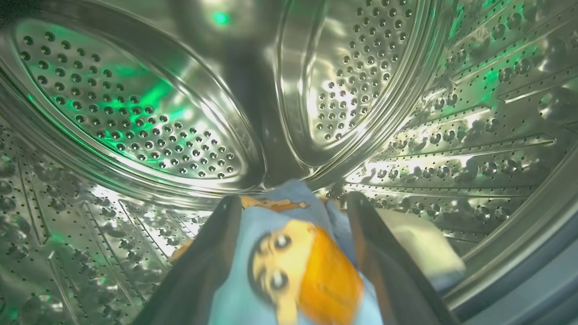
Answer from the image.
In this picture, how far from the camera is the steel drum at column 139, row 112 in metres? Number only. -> 0.342
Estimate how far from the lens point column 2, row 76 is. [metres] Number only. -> 0.286
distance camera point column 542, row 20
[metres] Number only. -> 0.211
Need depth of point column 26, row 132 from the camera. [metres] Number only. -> 0.301
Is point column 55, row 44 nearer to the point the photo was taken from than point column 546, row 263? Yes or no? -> no
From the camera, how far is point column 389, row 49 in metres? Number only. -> 0.356
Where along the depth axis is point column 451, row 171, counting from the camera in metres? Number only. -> 0.278
